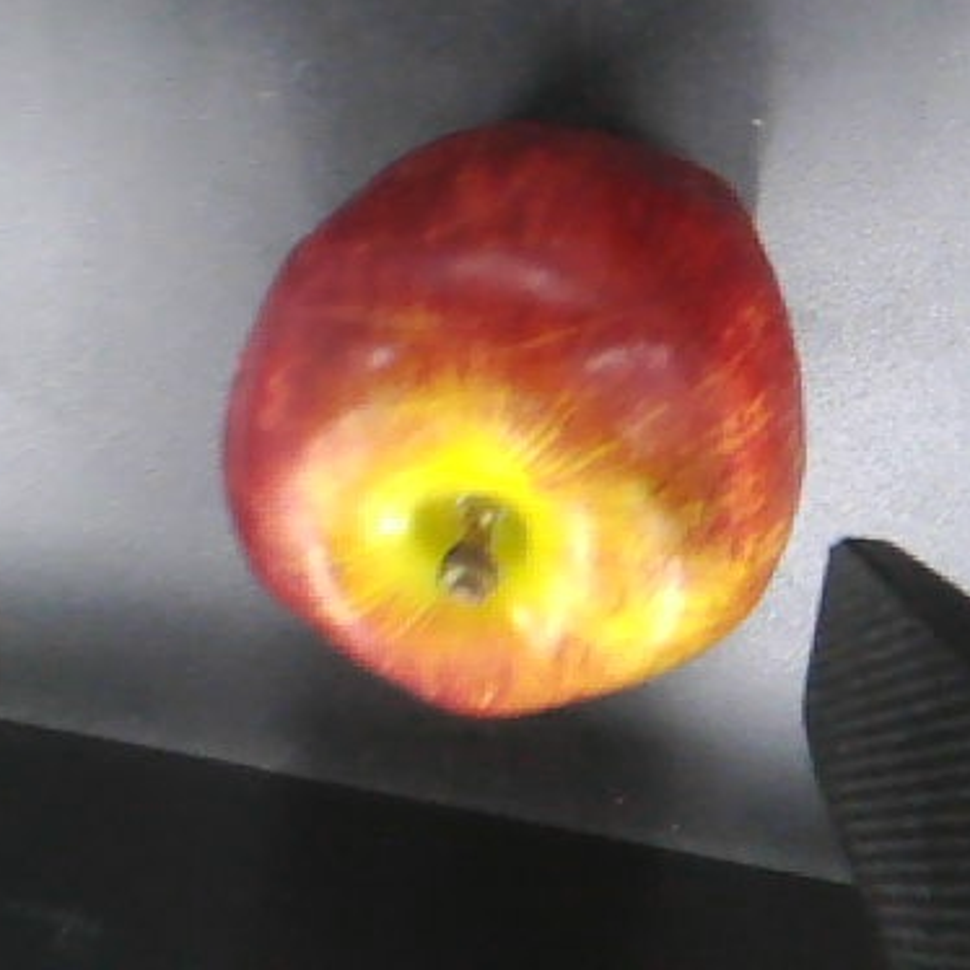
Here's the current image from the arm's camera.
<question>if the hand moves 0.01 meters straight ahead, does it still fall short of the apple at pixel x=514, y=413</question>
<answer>yes</answer>
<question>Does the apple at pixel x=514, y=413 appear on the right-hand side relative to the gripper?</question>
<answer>yes</answer>
